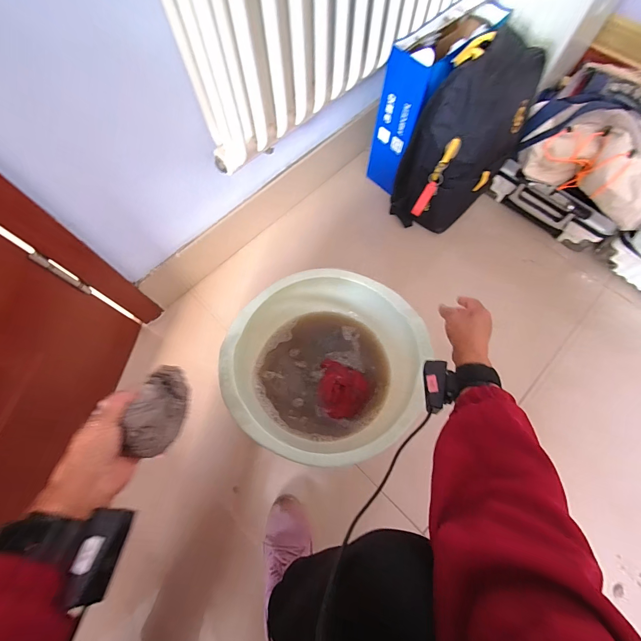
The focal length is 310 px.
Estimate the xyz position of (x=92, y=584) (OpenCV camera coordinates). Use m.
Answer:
(-0.190, 0.221, 0.261)

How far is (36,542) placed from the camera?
0.257m

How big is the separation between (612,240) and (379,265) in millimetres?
611

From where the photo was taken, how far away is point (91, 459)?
12.21 inches

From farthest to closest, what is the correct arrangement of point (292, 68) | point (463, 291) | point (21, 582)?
point (463, 291)
point (292, 68)
point (21, 582)

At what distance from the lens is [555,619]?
0.626 ft

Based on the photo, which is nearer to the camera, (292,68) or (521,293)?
(292,68)

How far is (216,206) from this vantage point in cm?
74.0

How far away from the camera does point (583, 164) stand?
688mm

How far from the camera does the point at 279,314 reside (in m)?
0.748

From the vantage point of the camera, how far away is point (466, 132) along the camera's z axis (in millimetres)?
606

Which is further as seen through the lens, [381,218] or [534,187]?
[381,218]

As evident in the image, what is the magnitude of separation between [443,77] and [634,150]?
0.409m

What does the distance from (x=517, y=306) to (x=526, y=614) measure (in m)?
0.843

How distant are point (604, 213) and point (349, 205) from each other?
0.644 m

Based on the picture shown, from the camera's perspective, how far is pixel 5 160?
1.353ft

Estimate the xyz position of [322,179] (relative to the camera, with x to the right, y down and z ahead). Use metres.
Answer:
(0.007, -0.421, 0.935)

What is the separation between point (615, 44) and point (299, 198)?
1.037 metres

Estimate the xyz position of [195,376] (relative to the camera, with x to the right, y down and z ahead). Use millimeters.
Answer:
(-301, 135, 751)

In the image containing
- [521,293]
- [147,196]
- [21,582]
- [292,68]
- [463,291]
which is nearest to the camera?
[21,582]

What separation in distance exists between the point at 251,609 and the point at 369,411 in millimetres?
430

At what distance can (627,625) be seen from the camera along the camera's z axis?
199 millimetres

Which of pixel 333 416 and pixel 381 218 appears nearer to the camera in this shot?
pixel 333 416
